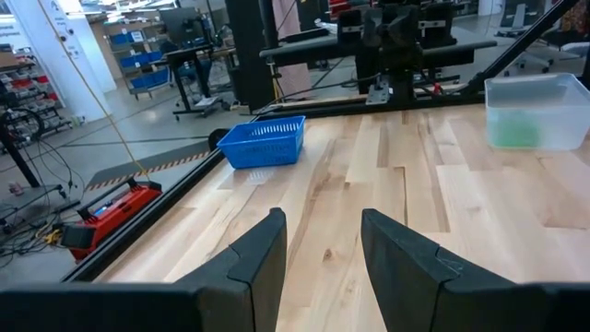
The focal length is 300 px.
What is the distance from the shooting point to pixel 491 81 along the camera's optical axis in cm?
56.4

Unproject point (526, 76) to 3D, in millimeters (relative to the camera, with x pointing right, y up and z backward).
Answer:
(436, 176, -561)

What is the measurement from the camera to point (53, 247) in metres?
2.04

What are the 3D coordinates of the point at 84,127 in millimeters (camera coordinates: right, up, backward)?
(-3661, 705, -5075)

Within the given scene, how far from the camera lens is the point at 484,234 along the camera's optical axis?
12.09 inches

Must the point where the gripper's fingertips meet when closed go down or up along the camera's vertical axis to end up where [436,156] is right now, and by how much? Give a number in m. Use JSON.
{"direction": "up", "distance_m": 0.039}

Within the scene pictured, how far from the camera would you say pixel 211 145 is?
2.312 ft

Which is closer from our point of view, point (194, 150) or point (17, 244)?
point (17, 244)

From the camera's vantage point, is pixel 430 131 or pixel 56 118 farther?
pixel 56 118

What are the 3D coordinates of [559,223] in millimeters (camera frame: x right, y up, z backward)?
(266, -56, -300)

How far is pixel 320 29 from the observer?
1232 millimetres

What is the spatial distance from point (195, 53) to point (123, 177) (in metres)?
2.09

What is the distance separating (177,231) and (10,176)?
387.5 centimetres

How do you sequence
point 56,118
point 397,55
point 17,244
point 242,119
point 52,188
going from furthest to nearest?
point 56,118
point 242,119
point 52,188
point 17,244
point 397,55

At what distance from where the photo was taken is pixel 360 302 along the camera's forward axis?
10.40 inches

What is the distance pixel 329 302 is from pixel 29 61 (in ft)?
21.50

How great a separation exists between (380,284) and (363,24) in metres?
0.53

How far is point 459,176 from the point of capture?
40.8 cm

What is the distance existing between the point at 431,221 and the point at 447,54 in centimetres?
81.9

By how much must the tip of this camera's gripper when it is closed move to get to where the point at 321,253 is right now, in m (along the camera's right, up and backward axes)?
(0.016, -0.074, -0.219)

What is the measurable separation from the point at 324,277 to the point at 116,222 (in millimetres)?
1523

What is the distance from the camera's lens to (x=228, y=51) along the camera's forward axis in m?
4.38

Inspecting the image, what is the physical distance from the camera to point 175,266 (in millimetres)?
351

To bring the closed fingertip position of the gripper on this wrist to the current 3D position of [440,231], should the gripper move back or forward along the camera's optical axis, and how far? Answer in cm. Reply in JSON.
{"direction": "forward", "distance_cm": 21.4}

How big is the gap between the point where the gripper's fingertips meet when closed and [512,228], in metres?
0.29

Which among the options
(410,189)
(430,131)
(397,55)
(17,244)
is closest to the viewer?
(410,189)

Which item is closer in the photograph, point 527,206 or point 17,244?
point 527,206
